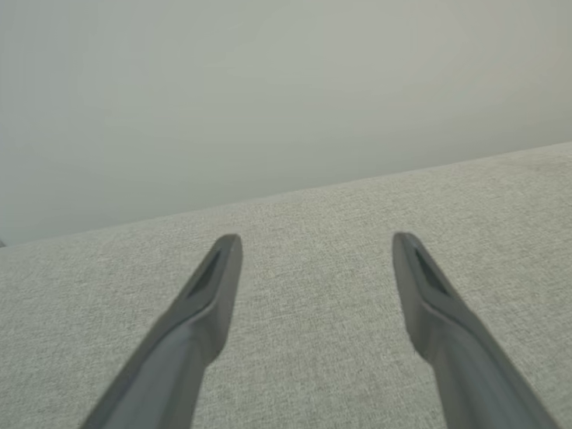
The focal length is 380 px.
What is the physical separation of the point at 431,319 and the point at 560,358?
0.418ft

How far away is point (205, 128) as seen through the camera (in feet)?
1.610

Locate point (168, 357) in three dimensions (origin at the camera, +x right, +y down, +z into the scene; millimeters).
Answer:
(-22, 27, 72)

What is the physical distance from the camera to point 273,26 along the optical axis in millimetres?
437

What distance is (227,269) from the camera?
0.305ft

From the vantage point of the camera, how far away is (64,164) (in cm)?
49.3

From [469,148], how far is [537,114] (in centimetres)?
10.9

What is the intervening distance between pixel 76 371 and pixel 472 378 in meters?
0.186

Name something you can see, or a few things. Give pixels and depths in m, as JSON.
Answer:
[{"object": "pale wall", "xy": [271, 69], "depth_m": 0.462}]

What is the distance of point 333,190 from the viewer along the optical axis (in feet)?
1.076

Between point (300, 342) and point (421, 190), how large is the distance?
17.9 centimetres

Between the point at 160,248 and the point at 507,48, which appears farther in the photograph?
the point at 507,48

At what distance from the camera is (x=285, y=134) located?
0.506m

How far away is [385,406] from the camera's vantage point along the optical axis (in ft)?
0.495

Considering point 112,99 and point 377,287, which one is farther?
point 112,99

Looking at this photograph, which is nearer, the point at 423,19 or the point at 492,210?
the point at 492,210

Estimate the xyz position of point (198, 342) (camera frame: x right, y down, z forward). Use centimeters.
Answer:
(-1.8, 2.6, 7.8)

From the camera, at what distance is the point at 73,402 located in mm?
169
